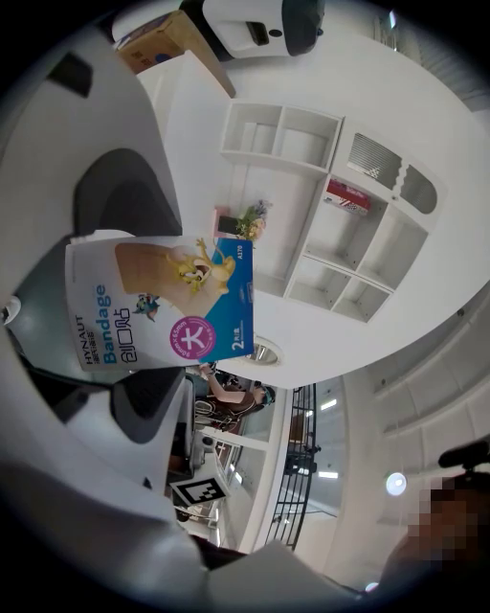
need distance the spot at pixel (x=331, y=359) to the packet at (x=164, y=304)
6.1 feet
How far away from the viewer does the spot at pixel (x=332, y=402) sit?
12.4 feet
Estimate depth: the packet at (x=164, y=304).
0.3 feet
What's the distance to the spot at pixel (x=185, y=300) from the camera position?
0.3 feet
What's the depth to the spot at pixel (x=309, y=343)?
4.6 feet
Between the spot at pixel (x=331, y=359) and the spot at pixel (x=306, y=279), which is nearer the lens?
the spot at pixel (x=306, y=279)
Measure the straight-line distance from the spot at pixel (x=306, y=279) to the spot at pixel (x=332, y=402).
16.2 feet
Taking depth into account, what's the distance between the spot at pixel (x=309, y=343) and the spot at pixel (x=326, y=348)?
0.7 feet
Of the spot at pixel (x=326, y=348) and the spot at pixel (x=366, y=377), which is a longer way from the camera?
the spot at pixel (x=366, y=377)
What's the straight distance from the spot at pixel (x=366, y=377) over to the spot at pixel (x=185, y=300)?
19.8 feet
